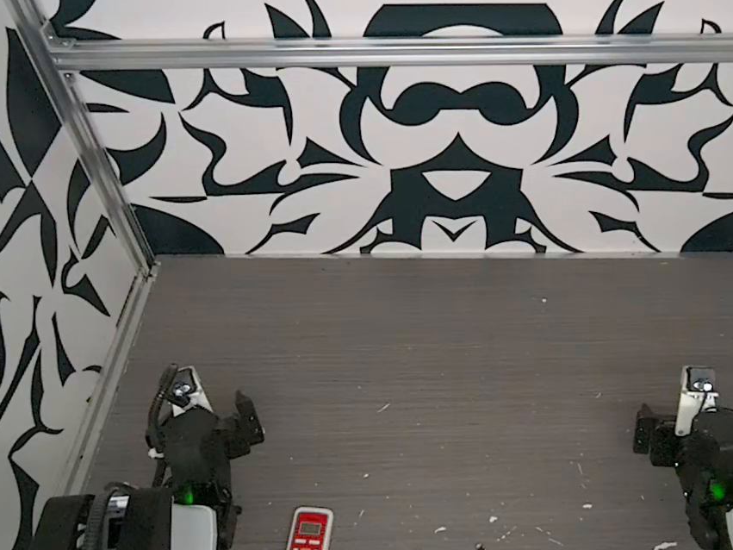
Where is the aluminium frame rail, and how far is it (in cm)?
(312, 46), 95.3 cm
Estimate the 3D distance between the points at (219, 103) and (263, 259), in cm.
32.1
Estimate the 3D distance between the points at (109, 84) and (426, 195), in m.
0.53
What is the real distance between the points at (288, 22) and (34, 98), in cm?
39.1
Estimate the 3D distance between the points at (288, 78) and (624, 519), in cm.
81.0
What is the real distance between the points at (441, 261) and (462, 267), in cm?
4.1
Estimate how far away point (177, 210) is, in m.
1.18
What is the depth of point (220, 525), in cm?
71.7
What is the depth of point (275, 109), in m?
1.04
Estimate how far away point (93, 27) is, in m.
0.92
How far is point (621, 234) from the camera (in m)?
1.25
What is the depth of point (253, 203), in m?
1.17
